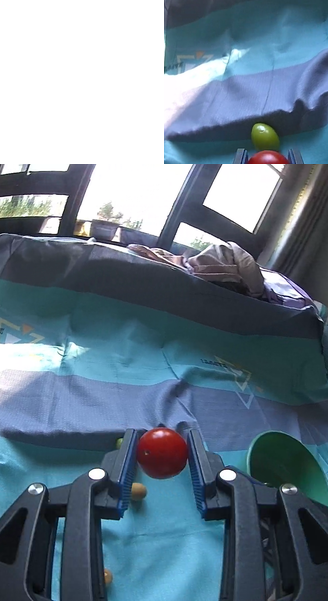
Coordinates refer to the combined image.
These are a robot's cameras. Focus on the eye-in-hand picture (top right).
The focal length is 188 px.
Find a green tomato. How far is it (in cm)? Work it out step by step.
Position in the image: (264, 137)
Edges: (251, 136), (278, 137)
Size in the image = sqrt((278 - 251)**2 + (137 - 136)**2) = 27 px
True size ~ 3.6 cm
Depth = focal length * true size / size in the image = 188 * 3.6 / 27 = 25.1 cm
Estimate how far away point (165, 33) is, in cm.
51.9
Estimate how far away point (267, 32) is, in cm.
43.3
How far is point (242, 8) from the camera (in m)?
0.46
